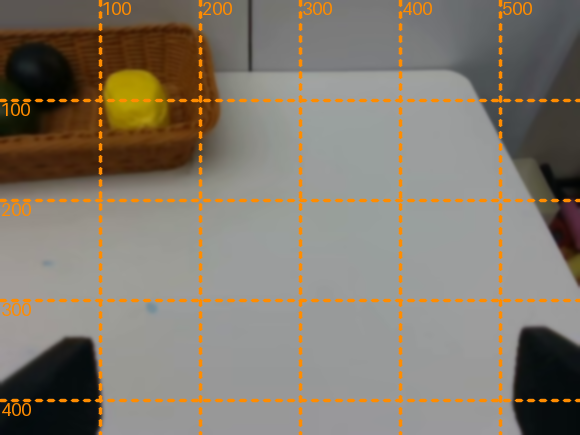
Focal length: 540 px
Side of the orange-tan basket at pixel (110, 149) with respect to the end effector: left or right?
left
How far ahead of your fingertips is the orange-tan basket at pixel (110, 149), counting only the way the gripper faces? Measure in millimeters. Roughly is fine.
about 385 mm
